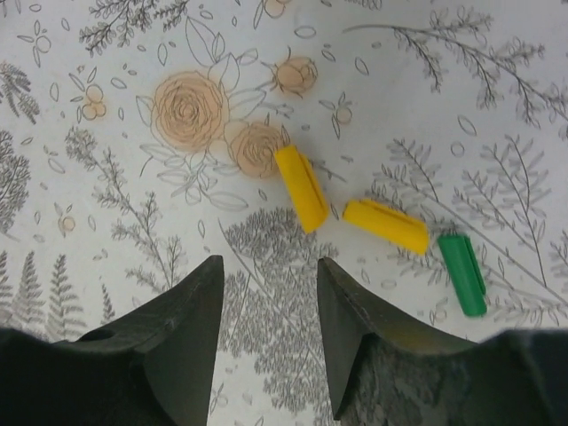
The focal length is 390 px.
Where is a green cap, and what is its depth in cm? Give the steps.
Pixel: (454, 244)
Edge pixels: (451, 235), (479, 315)
Size in the image = √((479 - 451)² + (315 - 235)²) = 85 px
Real size ≈ 4.2 cm
Distance from the camera = focal length · real size / size in the image = 390 · 4.2 / 85 = 19.3 cm
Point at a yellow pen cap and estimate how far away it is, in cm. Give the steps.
Pixel: (295, 169)
Edge pixels: (287, 147), (319, 227)
Size in the image = √((319 - 287)² + (227 - 147)²) = 86 px
Real size ≈ 4.1 cm
Distance from the camera = focal length · real size / size in the image = 390 · 4.1 / 86 = 18.6 cm
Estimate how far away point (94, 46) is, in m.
0.19
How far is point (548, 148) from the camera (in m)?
0.17
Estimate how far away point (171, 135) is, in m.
0.20
